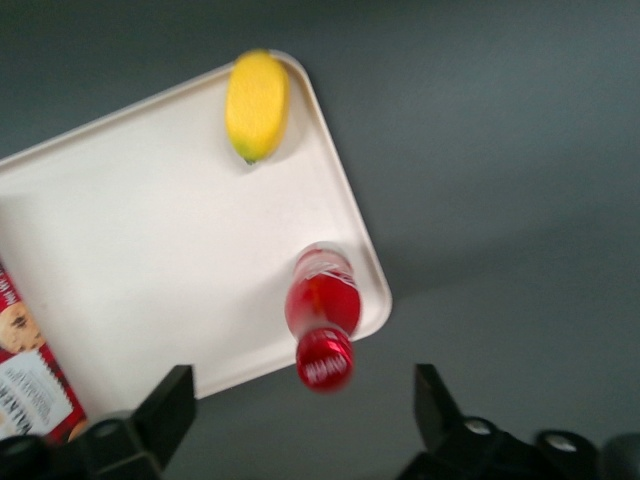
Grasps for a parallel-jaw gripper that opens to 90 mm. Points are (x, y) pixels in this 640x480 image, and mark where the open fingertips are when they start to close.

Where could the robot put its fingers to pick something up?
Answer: [[256, 335], [385, 328]]

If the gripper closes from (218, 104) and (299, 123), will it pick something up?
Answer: Yes

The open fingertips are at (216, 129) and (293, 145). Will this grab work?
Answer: Yes

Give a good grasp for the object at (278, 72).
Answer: [[219, 105], [299, 120]]

